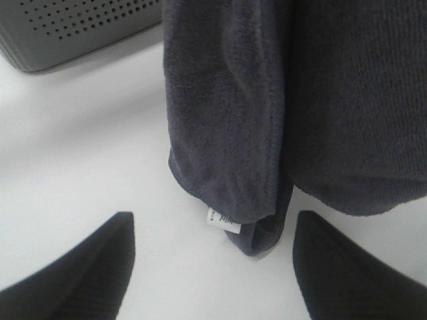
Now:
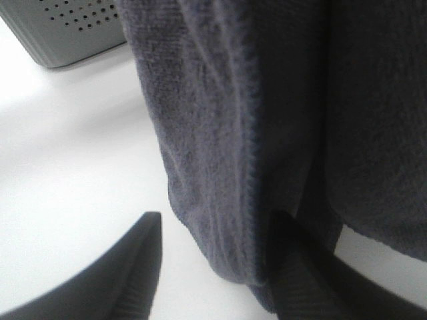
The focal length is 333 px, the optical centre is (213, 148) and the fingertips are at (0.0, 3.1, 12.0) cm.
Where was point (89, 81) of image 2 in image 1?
[68, 83]
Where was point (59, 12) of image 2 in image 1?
[42, 23]
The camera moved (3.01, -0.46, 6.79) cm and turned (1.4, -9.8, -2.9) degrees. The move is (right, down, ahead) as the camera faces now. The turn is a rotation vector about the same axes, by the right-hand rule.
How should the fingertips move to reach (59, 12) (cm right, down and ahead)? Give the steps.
In image 1: (42, 23)
Lens distortion: small
With the camera's turn undone = (42, 23) rotated by (-1.4, 9.8, 2.9) degrees = (116, 34)
Disparity in x = 116 - 59 = 57 px
Pixels from centre = 116 - 213 = -97 px
Depth = (focal length * move right - pixels from centre * move ahead) / disparity = (333 * 3.01 - (-97) * 6.79) / 57 = (1002.33 - (-658.63)) / 57 = 1660.96 / 57 = 29.1 cm
Right of the camera: about -13.3 cm
Down from the camera: about -11.8 cm
Offset = (right, down, depth) - fingertips = (-13.3, -11.8, 29.1) - (0.0, 3.1, 12.0) = (-13.3, -14.9, 17.1) cm
Between the fingers? no
